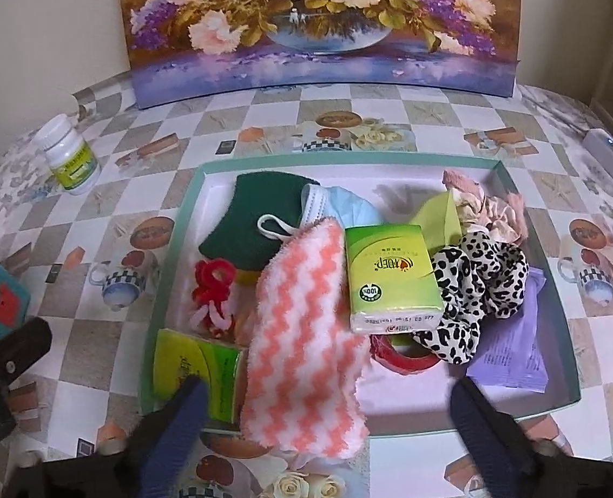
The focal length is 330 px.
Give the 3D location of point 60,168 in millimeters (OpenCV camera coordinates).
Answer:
(-303, -109, 321)

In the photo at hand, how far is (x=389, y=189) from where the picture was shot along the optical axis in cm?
30.0

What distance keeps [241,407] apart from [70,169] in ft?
1.18

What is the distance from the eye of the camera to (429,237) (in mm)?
199

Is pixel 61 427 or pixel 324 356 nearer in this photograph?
pixel 324 356

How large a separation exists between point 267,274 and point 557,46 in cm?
64.8

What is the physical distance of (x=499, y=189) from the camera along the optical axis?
281 millimetres

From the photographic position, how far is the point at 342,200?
251mm

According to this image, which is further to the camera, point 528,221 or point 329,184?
point 329,184

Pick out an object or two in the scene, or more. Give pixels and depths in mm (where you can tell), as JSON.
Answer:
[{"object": "dark green cloth", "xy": [250, 221], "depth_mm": 253}, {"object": "teal-rimmed tray", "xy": [374, 157], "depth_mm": 298}, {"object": "leopard scrunchie", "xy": [477, 277], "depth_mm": 184}, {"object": "green tissue pack", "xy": [390, 272], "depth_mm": 169}, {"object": "orange-and-white zigzag cloth", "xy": [304, 337], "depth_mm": 168}, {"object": "power strip", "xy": [612, 158]}]

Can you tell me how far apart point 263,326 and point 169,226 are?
0.18 m

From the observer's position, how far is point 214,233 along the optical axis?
0.25m

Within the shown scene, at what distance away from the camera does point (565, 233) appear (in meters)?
0.26

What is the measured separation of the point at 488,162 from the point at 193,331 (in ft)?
0.98

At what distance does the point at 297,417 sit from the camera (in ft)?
0.50

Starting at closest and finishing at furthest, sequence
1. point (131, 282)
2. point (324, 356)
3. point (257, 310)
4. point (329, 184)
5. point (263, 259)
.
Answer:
point (324, 356) → point (257, 310) → point (263, 259) → point (131, 282) → point (329, 184)

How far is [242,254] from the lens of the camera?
0.23 m

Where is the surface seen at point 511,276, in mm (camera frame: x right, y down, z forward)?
(124, 14, 175)
